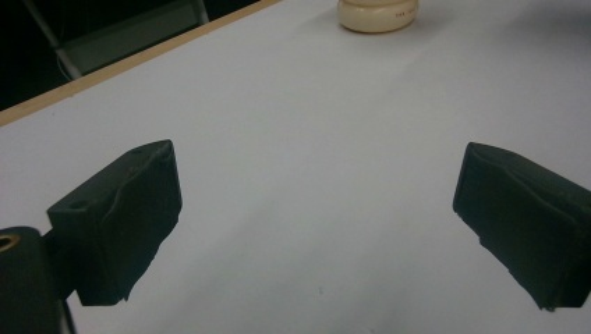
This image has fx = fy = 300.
[request] What's the camera depth reading for point (x=524, y=95), in centimetres?
[reply] 26.2 cm
[request] What depth does the camera see point (x=108, y=57) at, in centimetres?
[reply] 155.6 cm
[request] Determine whether point (x=57, y=169) is positioned farther from the camera than point (x=418, y=77). (yes/no)
[reply] no
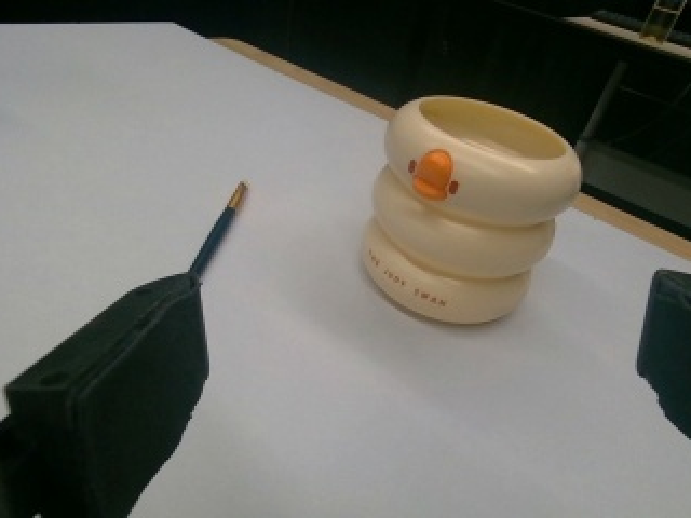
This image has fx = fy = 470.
[request] What's the camera depth reading for point (x=590, y=76), in centimetres?
[reply] 162.0 cm
[request] What depth does the camera see point (x=134, y=214) at, in centimetres?
[reply] 29.2 cm
[request] Determine whether point (x=195, y=154) is positioned farther from the camera than point (x=409, y=346). (yes/no)
[reply] yes
